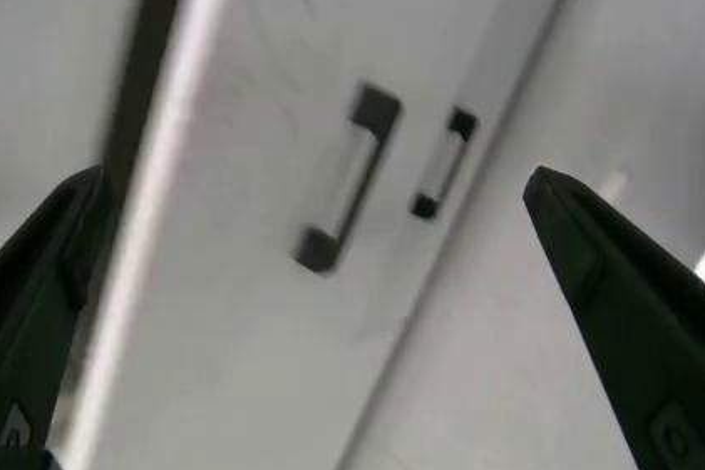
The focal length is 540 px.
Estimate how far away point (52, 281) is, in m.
0.095
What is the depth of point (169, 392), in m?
0.320
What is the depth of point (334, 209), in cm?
34.4
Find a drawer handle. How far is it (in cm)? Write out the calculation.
Position in the image: (429, 189)
Edge pixels: (420, 218), (468, 113)
Apparent size = √((468 − 420)² + (218 − 113)²) = 115 px
Physical size ≈ 8.7 cm
Depth = focal length × physical size ÷ apparent size = 540 × 8.7 ÷ 115 = 40.9 cm
